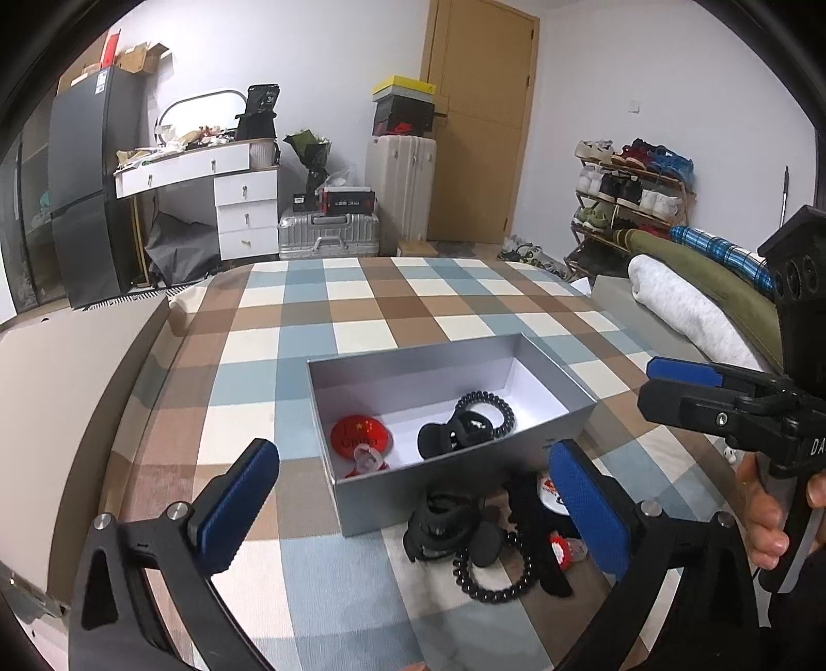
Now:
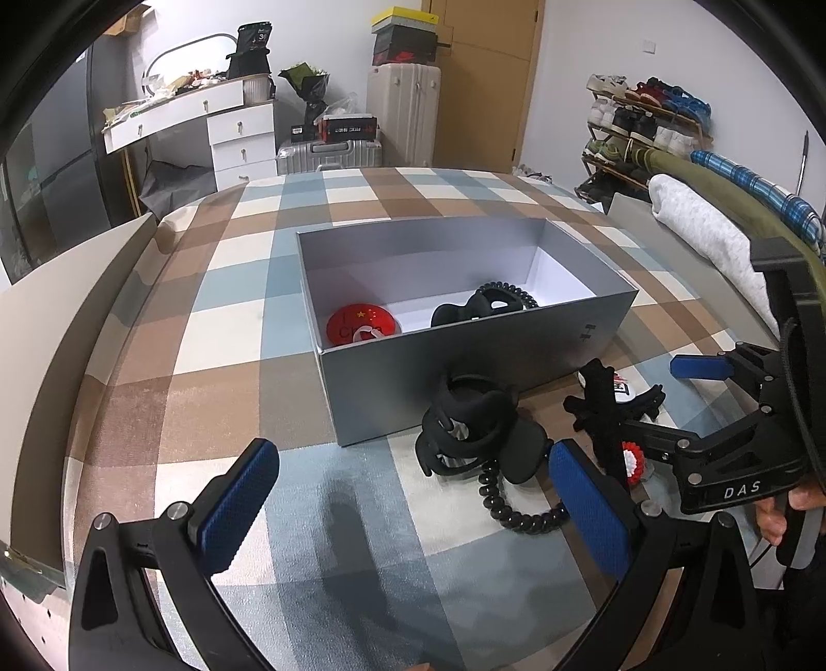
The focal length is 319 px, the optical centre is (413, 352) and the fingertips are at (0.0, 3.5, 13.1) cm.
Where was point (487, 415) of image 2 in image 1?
[457, 521]
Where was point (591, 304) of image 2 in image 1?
[552, 423]
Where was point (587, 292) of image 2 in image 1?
[554, 402]
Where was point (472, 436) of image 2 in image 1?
[446, 535]
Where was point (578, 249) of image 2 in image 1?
[548, 364]
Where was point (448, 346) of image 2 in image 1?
[428, 474]
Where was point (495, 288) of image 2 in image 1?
[473, 405]
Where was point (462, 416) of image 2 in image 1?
[438, 523]
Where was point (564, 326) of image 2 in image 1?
[526, 445]
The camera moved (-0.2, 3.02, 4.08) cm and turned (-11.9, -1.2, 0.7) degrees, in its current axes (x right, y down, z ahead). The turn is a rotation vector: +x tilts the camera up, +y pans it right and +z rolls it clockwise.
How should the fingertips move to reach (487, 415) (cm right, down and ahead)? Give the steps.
In image 1: (457, 521)
Lens distortion: too large to triangulate
Depth by eye ≈ 11.5 cm
Right of the camera = (x − centre x) × depth ÷ focal length = (487 − 413) × 11.5 ÷ 319 = 2.7 cm
Down from the camera = (y − centre y) × depth ÷ focal length = (415 − 352) × 11.5 ÷ 319 = 2.3 cm
Offset = (right, down, depth) − fingertips = (2.7, 2.3, 11.5) − (0.0, 3.5, 13.1) = (2.7, -1.2, -1.6) cm
Is that point where the fingertips would close? maybe
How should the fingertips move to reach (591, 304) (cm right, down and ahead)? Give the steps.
In image 1: (552, 423)
Lens distortion: too large to triangulate
Depth by eye ≈ 14.0 cm
Right of the camera ≈ 8.9 cm
Down from the camera ≈ -2.4 cm
Offset = (right, down, depth) − fingertips = (8.9, -2.4, 14.0) − (0.0, 3.5, 13.1) = (8.9, -5.9, 0.9) cm
Is that point where the fingertips would close? no
